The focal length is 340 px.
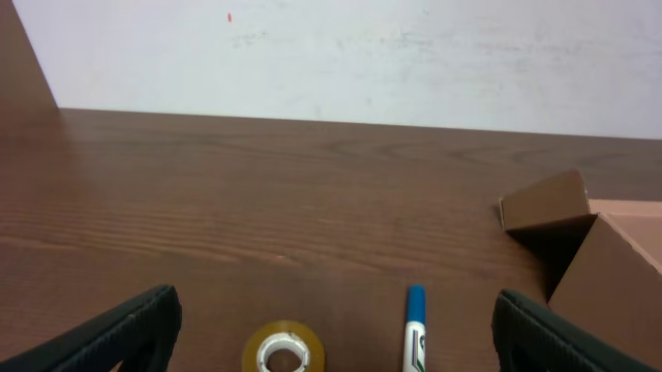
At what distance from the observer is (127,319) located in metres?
0.07

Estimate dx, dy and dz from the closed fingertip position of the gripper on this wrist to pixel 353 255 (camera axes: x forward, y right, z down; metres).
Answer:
(0.236, 0.020, 0.035)

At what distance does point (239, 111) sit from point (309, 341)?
1.533ft

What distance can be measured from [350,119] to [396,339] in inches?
16.20

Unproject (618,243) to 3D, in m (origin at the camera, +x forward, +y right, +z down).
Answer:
(0.211, 0.180, 0.036)

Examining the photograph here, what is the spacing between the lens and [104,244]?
0.34 meters

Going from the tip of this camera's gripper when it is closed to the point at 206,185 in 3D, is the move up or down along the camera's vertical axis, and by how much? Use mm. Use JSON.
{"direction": "up", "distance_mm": 35}

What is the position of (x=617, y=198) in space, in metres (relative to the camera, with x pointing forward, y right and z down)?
(0.424, 0.361, 0.016)

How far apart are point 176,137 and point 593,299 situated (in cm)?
55.5

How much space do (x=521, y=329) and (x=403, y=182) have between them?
370mm

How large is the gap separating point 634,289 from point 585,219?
0.239 feet

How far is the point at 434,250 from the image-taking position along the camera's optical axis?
0.34 m

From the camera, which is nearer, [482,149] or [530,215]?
[530,215]

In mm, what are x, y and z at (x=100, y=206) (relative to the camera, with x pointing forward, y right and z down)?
(388, -272, 23)

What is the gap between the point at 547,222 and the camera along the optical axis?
0.958ft

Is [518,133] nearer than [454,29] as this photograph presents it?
No

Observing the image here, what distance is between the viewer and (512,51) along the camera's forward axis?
1.673 ft

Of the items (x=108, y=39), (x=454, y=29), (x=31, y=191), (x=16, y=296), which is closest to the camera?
(x=16, y=296)

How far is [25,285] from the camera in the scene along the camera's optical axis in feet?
0.95

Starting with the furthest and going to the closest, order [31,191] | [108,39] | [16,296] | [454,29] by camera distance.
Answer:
[108,39], [454,29], [31,191], [16,296]

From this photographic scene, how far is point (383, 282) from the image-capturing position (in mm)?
303

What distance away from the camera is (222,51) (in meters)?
0.55

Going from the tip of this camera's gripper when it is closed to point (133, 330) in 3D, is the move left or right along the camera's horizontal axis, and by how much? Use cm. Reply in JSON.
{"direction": "left", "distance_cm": 4.4}

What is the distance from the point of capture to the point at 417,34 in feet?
1.67

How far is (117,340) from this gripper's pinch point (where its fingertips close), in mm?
51

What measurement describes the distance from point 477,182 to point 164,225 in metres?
0.39

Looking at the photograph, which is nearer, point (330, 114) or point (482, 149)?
point (482, 149)
